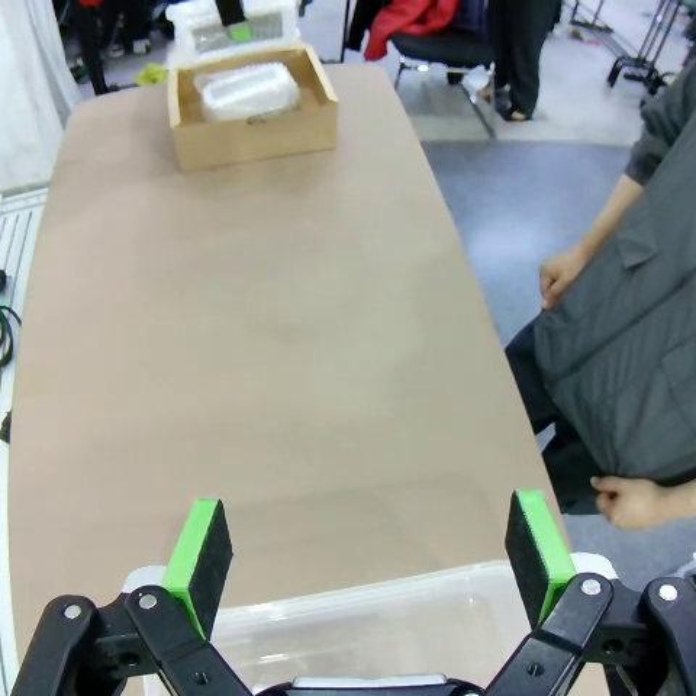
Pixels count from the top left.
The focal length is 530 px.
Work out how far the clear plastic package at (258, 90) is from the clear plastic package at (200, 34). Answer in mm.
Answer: It's about 221 mm.
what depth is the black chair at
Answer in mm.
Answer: 1899 mm from the camera.
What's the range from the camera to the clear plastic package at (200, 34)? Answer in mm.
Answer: It's roughly 529 mm from the lens.
